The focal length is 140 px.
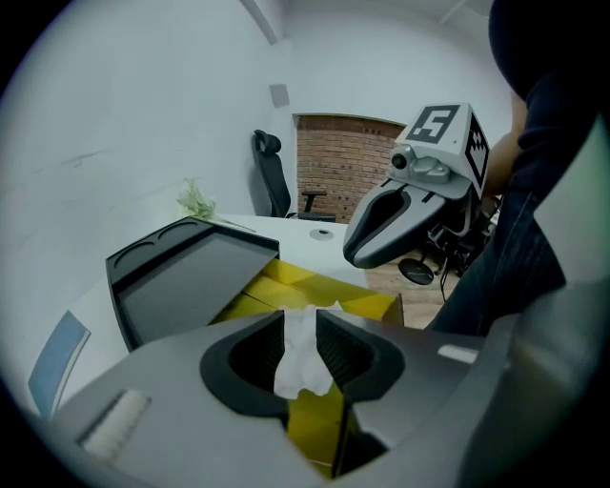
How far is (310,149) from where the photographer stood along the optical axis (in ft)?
4.364

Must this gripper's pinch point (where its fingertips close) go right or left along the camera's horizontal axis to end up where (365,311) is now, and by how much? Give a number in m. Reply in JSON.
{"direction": "right", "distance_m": 0.085}

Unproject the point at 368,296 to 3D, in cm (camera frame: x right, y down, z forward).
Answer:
(9.1, 7.4, 17.7)

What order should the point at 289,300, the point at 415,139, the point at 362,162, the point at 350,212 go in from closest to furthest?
1. the point at 415,139
2. the point at 289,300
3. the point at 362,162
4. the point at 350,212

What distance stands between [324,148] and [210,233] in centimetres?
148.1

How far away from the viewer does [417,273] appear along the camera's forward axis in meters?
1.236

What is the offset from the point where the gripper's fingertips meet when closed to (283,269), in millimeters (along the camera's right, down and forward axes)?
(-36, -11, 109)

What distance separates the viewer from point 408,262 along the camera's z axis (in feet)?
4.488

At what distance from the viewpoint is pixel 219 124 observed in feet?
1.660

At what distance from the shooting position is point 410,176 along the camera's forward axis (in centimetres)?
12.6

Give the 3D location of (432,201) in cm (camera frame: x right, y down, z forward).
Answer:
(11.7, -3.6, 10.0)

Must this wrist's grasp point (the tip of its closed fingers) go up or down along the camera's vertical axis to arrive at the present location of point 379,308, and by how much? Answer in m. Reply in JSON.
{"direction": "down", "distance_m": 0.040}

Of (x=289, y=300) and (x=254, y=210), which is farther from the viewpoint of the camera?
(x=254, y=210)

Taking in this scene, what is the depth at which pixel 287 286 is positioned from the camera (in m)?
0.226

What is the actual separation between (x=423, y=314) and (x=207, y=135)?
1.786 meters

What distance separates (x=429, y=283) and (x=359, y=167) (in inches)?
54.62

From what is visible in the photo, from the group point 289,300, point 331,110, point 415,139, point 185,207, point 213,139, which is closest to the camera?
point 415,139

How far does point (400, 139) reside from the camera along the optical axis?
0.129 meters

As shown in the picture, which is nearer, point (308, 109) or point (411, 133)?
point (411, 133)

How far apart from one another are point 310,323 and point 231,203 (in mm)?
768

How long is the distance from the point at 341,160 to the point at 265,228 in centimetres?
133.0

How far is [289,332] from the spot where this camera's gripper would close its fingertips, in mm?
70

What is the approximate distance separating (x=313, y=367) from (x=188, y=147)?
2.317 ft

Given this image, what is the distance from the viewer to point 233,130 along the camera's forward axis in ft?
2.022

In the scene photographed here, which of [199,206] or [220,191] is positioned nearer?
[199,206]

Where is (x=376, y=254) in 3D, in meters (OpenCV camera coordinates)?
(0.068, 0.012, 0.121)

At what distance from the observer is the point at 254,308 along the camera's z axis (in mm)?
187
